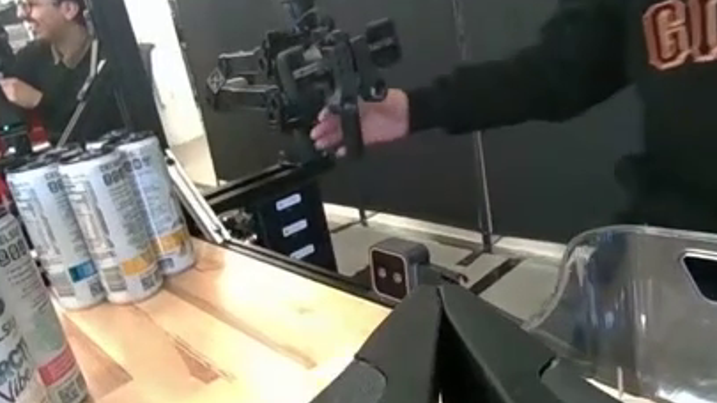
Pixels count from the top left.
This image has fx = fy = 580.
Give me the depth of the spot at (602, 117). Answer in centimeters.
199.1 cm

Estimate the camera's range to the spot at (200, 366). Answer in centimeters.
46.6 cm

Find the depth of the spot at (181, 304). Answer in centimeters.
58.0 cm

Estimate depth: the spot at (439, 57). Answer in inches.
90.6 in

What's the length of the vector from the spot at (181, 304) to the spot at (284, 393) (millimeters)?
213 mm

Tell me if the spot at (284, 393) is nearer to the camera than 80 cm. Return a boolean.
True

